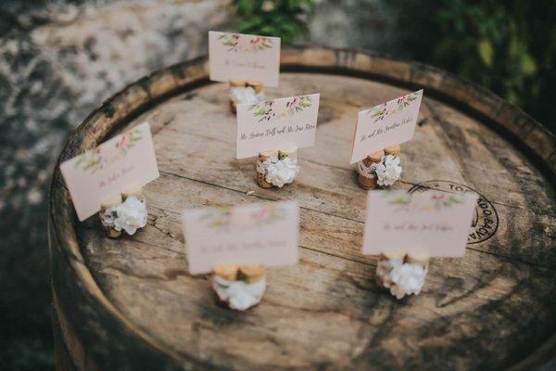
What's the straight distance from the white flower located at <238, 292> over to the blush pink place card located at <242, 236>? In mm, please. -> 45 millimeters.
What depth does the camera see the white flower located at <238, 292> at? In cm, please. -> 58.1 centimeters.
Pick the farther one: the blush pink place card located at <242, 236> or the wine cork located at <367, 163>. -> The wine cork.
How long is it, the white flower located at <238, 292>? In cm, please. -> 4.0 centimeters.
